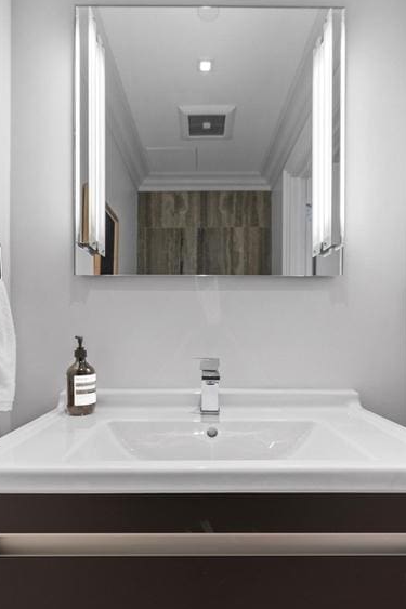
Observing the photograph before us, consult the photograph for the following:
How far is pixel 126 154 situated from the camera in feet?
4.91

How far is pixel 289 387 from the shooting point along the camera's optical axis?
1.45 m

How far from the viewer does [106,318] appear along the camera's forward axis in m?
1.47

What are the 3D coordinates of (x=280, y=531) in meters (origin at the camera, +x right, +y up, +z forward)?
(0.12, -0.35, 0.78)

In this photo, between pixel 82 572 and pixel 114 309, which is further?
pixel 114 309

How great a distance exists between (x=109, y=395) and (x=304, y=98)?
99 cm

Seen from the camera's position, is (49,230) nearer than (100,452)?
No

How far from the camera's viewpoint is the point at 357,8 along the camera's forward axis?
1.52 meters

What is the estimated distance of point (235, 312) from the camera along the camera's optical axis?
4.81 ft

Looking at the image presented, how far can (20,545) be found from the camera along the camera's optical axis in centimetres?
78

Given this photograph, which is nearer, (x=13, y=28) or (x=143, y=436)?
(x=143, y=436)

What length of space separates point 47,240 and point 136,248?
10.1 inches

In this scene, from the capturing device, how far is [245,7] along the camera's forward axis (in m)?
1.50

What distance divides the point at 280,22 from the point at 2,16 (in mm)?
755

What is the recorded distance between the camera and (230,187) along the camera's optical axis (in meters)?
1.48

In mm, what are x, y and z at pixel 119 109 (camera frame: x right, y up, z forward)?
(-235, 547, 1504)

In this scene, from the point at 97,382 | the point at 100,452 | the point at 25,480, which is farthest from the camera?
the point at 97,382

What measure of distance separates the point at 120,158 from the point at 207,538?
1.09 metres

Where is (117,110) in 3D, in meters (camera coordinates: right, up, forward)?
(-0.24, 0.54, 1.50)

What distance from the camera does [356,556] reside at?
0.77m

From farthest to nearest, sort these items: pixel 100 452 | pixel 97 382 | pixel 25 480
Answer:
1. pixel 97 382
2. pixel 100 452
3. pixel 25 480

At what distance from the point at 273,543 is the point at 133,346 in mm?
787

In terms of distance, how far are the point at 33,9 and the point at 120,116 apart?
0.38m
